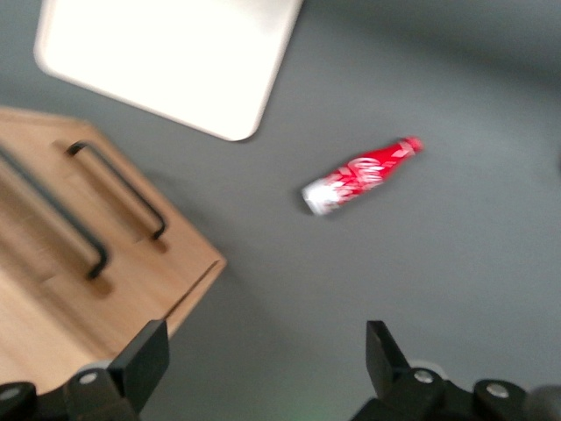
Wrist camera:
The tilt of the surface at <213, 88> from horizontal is 1 deg.
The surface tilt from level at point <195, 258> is 90 deg.
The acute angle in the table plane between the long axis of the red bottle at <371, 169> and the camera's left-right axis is 29 deg.
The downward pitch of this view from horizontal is 78 deg.
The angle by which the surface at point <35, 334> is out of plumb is 85 deg.
